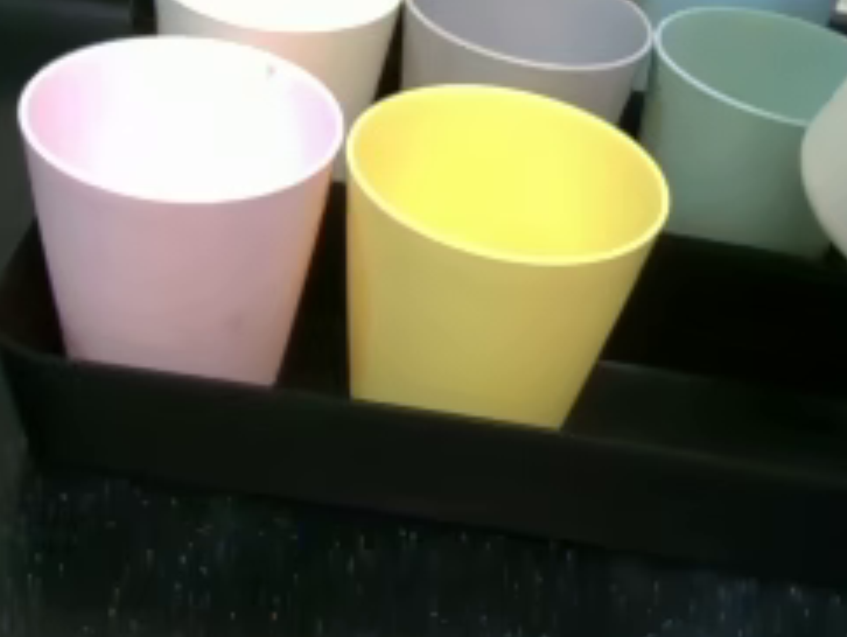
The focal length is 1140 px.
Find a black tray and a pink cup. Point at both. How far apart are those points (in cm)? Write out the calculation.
Black tray: pixel (806, 442), depth: about 33.0 cm
Pink cup: pixel (183, 127), depth: about 29.8 cm
Gap across the image: about 19.8 cm
Depth gap = 33.0 - 29.8 = 3.2 cm
Total distance = sqrt(gap across the image^2 + depth gap^2) = sqrt(19.8^2 + 3.2^2) = 20.1 cm
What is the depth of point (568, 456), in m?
0.263
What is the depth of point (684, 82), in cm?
32.6
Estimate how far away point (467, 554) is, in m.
0.285
